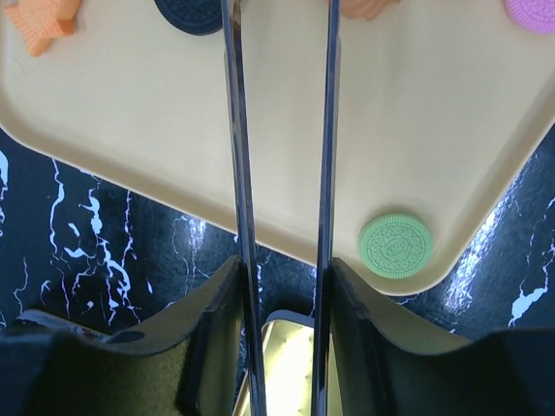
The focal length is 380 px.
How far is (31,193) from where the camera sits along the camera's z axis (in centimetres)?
27.4

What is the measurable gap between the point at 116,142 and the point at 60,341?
0.229 m

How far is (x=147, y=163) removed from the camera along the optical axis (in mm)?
246

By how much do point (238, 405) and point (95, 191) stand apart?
21.3cm

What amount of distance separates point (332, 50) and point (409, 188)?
9.0 centimetres

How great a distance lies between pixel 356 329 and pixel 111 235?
238 millimetres

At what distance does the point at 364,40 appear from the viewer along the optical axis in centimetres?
19.6

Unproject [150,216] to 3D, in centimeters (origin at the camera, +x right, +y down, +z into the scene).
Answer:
(-8.8, 0.6, 26.5)

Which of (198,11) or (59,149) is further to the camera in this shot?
(59,149)

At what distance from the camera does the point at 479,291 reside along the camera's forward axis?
246 millimetres

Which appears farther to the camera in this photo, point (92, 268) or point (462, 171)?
point (92, 268)

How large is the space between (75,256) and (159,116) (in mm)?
137

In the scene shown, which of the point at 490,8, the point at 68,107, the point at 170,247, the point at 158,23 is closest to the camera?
the point at 490,8

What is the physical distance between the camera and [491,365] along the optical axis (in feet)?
0.113

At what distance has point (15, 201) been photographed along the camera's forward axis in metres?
0.279

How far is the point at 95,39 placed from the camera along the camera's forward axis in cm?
21.9

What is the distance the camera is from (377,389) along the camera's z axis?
0.214 ft

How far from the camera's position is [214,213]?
24.7cm

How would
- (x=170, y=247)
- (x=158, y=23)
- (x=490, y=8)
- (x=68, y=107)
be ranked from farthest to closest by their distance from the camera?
(x=170, y=247), (x=68, y=107), (x=158, y=23), (x=490, y=8)

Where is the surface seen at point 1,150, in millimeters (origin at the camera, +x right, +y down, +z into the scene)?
(-189, -39, 264)

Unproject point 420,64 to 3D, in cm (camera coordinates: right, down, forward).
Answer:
(7.5, -7.5, 19.6)

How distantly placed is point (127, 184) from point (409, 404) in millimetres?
227

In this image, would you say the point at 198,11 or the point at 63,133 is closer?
the point at 198,11
